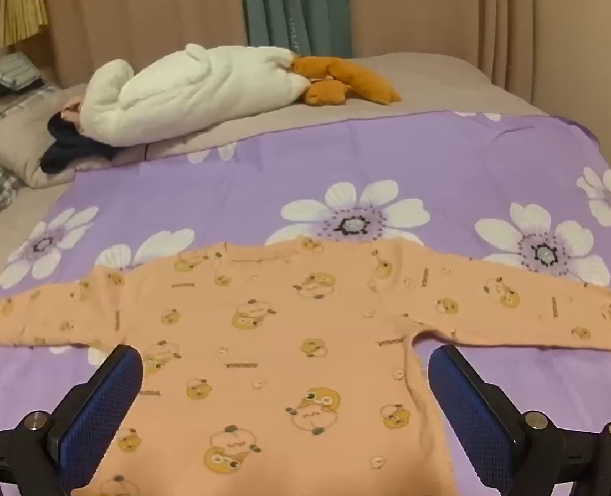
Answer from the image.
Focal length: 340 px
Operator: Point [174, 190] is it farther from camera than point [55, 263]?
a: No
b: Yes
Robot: b
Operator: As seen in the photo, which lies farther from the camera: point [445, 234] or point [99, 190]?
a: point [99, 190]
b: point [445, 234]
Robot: a
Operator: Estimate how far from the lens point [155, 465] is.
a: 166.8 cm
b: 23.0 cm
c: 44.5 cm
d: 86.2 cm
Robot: b
